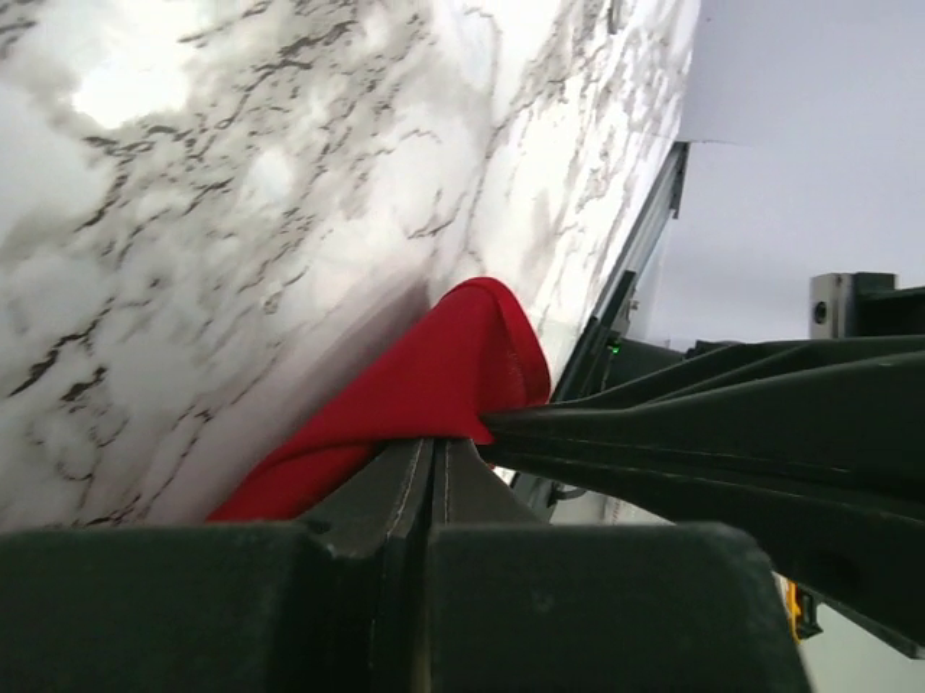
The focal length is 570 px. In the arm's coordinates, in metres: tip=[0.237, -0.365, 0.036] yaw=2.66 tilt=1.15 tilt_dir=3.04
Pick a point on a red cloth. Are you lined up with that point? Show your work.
Red cloth: at (470, 361)
Going straight down, the gripper lands at: (375, 404)
Error right in the picture ≈ 0.001 m
Error up in the picture ≈ 0.021 m
Picture right, in the arm's axes = (cos(yaw), sin(yaw)) = (cos(2.66), sin(2.66)) = (-0.886, 0.463)
Picture up, in the arm's axes = (-sin(yaw), cos(yaw)) = (-0.463, -0.886)
Move = error right × picture right + error up × picture up = 0.001 × (-0.886, 0.463) + 0.021 × (-0.463, -0.886) = (-0.011, -0.018) m
Goal = tip + move = (0.237, -0.365) + (-0.011, -0.018) = (0.226, -0.383) m
Length of the move = √((-0.011)² + (-0.018)²) = 0.021 m
Lined up (within 0.02 m)? 0.021 ≥ 0.02, so no
